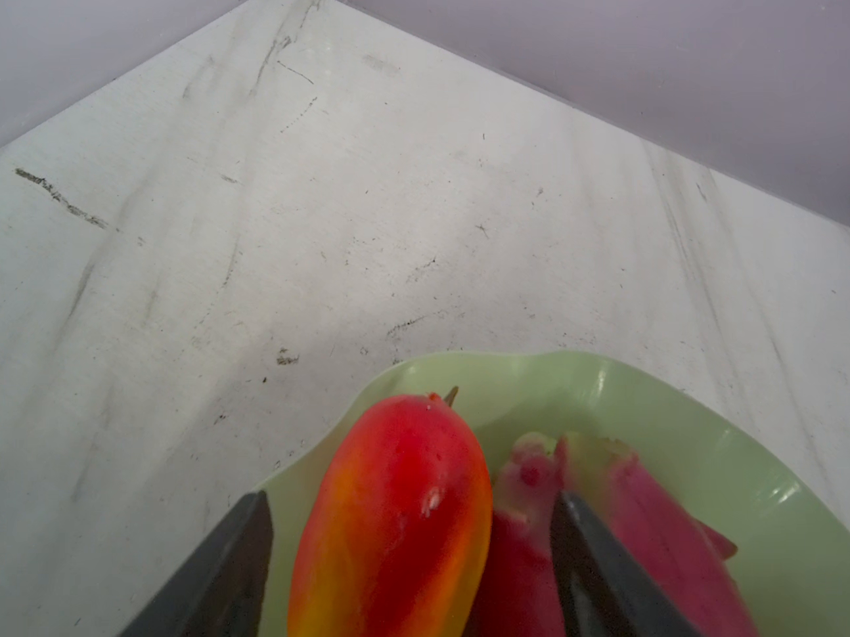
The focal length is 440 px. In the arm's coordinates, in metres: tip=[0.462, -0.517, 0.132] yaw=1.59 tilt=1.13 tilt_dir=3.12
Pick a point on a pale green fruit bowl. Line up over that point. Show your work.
Pale green fruit bowl: at (831, 615)
Going straight down, the gripper lands at: (410, 535)
Gap right in the image ≈ 0.138 m
Gap up in the image ≈ -0.014 m
Image right, in the arm's axes = (cos(yaw), sin(yaw)) = (cos(1.59), sin(1.59)) = (-0.019, 1.000)
Image up, in the arm's axes = (-sin(yaw), cos(yaw)) = (-1.000, -0.019)
Move = gap right * image right + gap up * image up = 0.138 * (-0.019, 1.000) + (-0.014) * (-1.000, -0.019) = (0.011, 0.138) m
New position = tip + move = (0.462, -0.517) + (0.011, 0.138) = (0.473, -0.379) m
Distance to move = sqrt(0.011^2 + 0.138^2) = 0.138 m
Lined up to begin with (within 0.02 m)? 0.138 >= 0.02, so no
